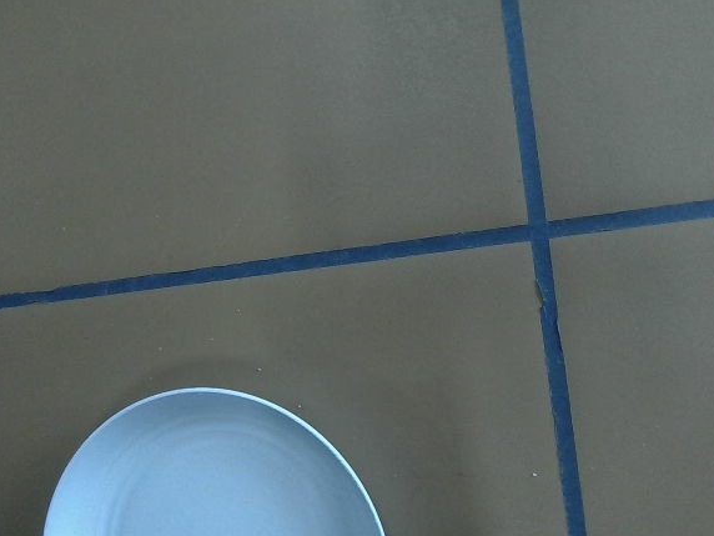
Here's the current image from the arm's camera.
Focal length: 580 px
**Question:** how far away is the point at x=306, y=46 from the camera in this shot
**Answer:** 380 millimetres

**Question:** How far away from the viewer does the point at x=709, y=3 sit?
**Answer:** 334 millimetres

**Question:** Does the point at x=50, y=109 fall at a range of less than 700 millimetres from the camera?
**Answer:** yes

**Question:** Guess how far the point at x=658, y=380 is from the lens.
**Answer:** 330 millimetres

